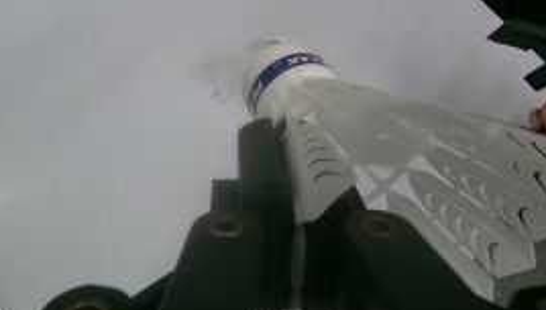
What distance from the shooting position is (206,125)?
356mm

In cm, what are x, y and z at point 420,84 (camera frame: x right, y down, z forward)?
(15.0, -7.3, 46.3)

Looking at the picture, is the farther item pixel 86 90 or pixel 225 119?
pixel 225 119

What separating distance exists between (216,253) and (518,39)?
0.387m

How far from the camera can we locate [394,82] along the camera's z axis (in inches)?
17.73

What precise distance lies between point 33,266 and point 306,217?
26.1 centimetres

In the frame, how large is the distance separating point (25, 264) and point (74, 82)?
135mm

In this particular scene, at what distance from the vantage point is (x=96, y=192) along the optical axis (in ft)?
1.005

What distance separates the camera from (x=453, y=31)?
1.664ft

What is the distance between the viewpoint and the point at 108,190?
12.22 inches

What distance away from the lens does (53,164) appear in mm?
301

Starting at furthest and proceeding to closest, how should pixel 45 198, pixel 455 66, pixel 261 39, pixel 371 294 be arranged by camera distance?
pixel 455 66
pixel 261 39
pixel 45 198
pixel 371 294

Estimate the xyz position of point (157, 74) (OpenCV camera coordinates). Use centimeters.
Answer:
(-9.5, -6.6, 35.4)

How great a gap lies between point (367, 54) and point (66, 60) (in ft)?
0.934

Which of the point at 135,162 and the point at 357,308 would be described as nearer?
the point at 357,308

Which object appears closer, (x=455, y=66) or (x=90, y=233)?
(x=90, y=233)

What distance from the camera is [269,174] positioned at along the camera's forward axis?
0.292 feet

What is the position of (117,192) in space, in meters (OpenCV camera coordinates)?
(-0.113, 0.027, 0.312)

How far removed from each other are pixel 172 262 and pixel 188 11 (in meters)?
0.216

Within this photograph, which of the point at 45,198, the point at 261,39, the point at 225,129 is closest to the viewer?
the point at 45,198

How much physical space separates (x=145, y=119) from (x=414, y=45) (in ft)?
0.981

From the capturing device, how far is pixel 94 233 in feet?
0.978

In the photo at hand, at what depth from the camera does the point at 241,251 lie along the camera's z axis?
2.61 inches
